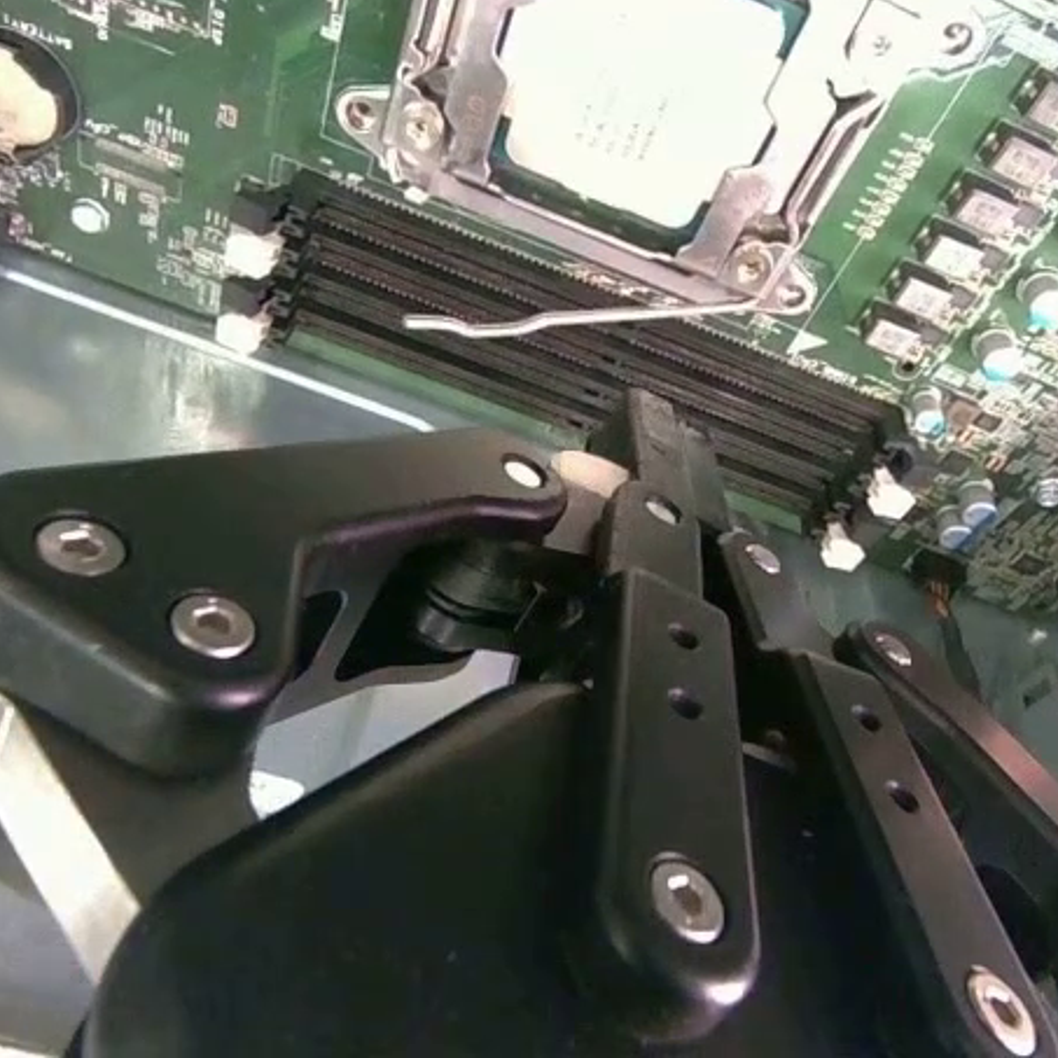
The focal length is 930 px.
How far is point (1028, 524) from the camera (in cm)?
23.5
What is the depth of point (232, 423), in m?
0.204
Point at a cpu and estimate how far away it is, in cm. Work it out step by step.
Location: (641, 78)
Edge pixels: (514, 21), (760, 144)
Size in pixels = √((760 - 514)² + (144 - 21)²) = 275 px
True size ≈ 4.9 cm
Distance from the camera = focal length × true size / size in pixels = 930 × 4.9 / 275 = 16.6 cm
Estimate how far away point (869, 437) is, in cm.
21.4
